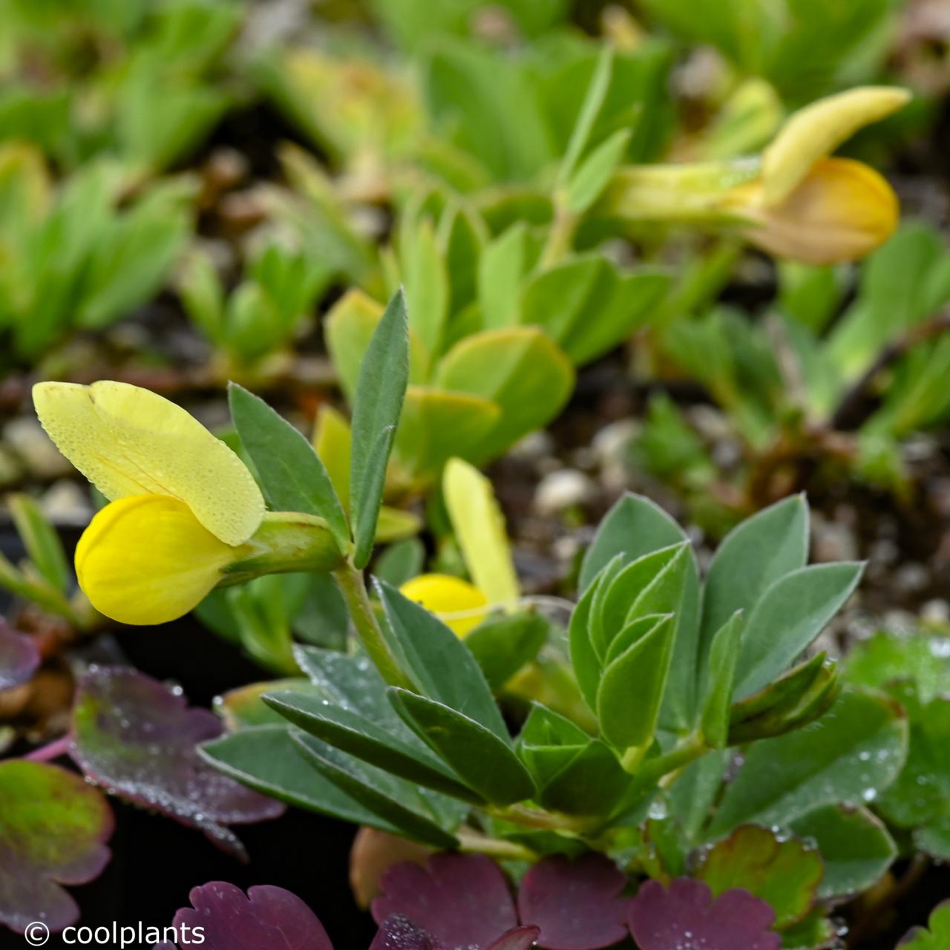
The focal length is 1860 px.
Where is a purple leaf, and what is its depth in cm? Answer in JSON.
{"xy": [159, 754], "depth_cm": 14.4}
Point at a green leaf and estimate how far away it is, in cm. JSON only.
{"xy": [376, 421], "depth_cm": 12.3}
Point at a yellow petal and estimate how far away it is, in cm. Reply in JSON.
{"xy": [151, 452], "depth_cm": 11.8}
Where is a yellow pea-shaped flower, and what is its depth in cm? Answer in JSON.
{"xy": [151, 499], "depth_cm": 12.1}
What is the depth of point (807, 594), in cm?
13.0
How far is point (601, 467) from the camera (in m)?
0.212
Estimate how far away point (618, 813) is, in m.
0.131
